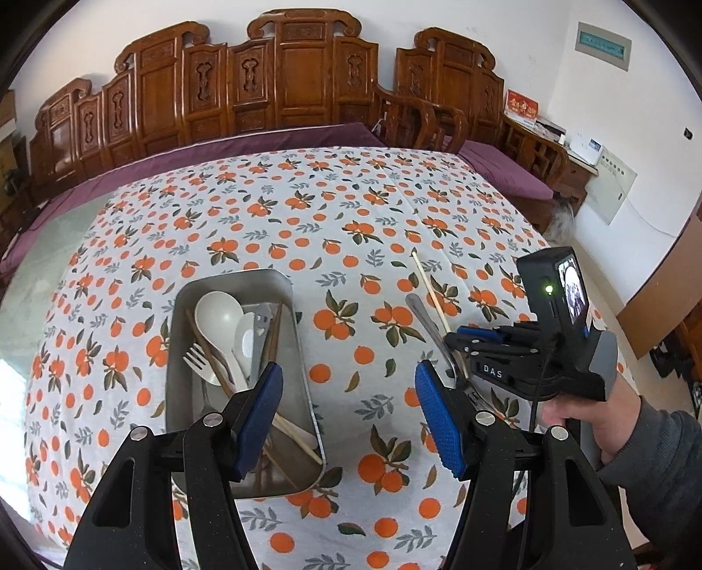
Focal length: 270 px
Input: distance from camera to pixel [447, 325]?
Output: Depth: 305 mm.
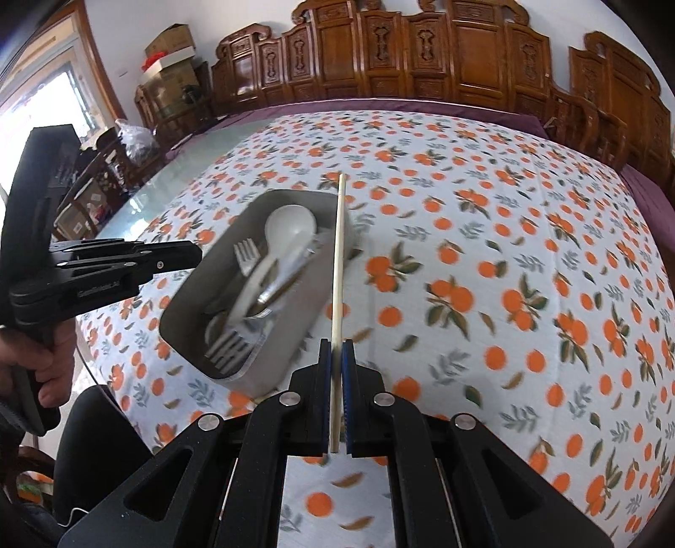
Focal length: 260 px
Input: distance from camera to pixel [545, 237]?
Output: Depth: 241 mm.
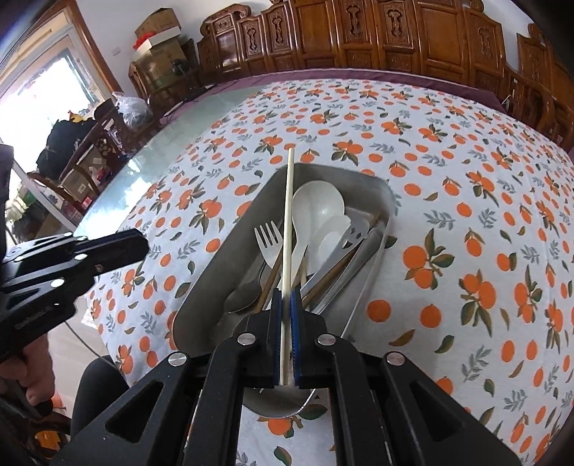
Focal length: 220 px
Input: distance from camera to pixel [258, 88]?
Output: Depth: 612 mm.
